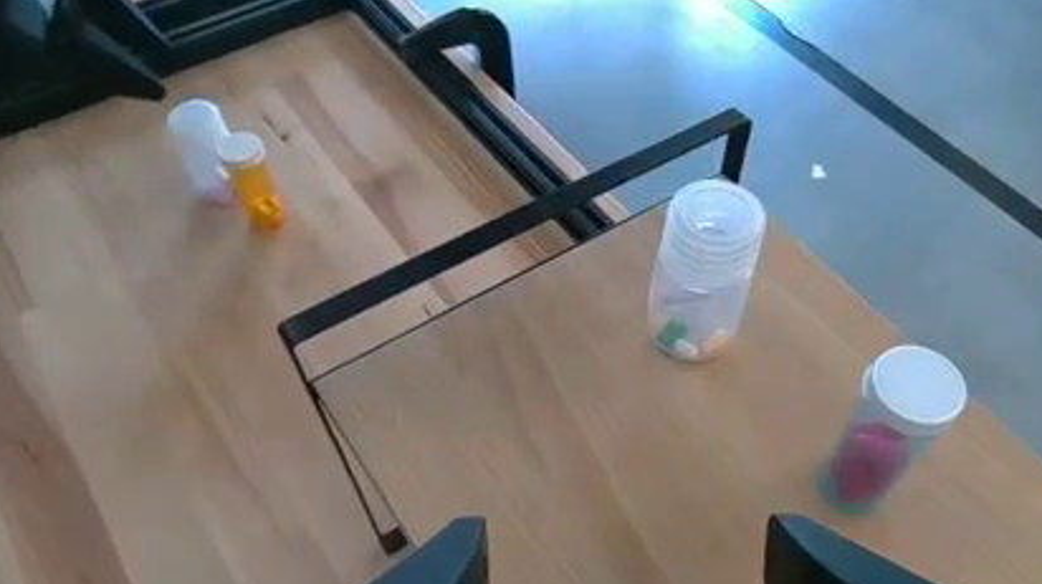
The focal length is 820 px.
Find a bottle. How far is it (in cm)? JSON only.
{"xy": [711, 241], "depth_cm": 26.0}
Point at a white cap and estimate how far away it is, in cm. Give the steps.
Position in the image: (914, 383)
Opposite edges: (882, 353), (950, 421)
Size in the image = sqrt((950 - 882)^2 + (421 - 353)^2) = 96 px
Real size ≈ 2.6 cm
Distance = focal length * real size / size in the image = 820 * 2.6 / 96 = 22.2 cm
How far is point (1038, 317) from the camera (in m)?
1.599
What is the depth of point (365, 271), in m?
0.522
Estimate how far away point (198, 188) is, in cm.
55.4
